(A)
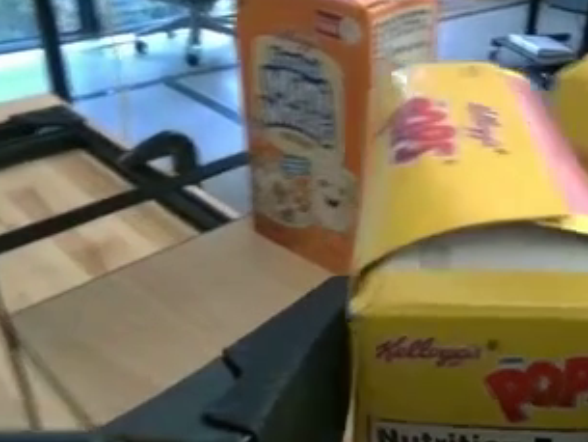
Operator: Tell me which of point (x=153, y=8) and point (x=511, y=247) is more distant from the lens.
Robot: point (x=153, y=8)
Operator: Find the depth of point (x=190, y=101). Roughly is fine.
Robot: 323 cm
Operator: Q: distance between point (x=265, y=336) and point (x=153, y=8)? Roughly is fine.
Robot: 389 cm
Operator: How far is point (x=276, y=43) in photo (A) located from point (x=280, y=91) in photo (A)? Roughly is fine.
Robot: 2 cm
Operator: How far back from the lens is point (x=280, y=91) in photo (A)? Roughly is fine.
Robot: 26 cm
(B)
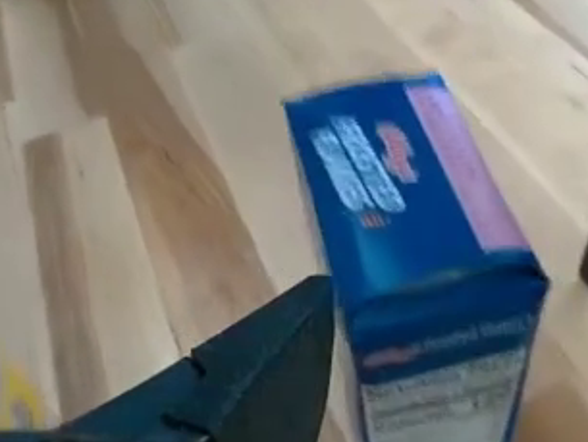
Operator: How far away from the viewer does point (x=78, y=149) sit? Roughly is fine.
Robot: 36 cm
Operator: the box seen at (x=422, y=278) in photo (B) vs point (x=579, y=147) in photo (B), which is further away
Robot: point (x=579, y=147) in photo (B)
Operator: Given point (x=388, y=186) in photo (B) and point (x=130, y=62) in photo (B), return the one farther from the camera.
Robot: point (x=130, y=62) in photo (B)
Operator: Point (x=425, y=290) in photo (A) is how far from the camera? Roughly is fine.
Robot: 8 cm
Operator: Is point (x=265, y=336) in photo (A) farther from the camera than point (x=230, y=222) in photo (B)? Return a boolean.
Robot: false
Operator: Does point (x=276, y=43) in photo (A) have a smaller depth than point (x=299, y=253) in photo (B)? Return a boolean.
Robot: true
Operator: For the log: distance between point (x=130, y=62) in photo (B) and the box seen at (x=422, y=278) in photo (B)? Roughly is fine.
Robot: 34 cm
